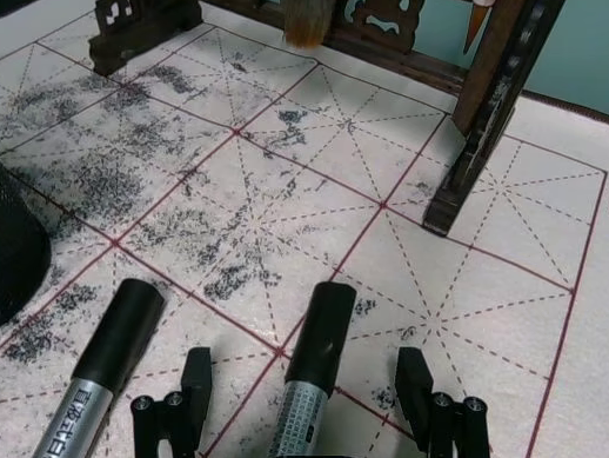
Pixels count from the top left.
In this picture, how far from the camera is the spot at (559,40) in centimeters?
29.7
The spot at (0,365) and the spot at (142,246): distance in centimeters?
7.7
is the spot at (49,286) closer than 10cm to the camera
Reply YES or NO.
NO.
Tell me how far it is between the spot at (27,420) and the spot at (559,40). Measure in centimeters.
35.3
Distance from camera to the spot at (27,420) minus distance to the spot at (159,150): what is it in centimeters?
-9.5
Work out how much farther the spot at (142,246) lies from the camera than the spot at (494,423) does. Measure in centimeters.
4.3
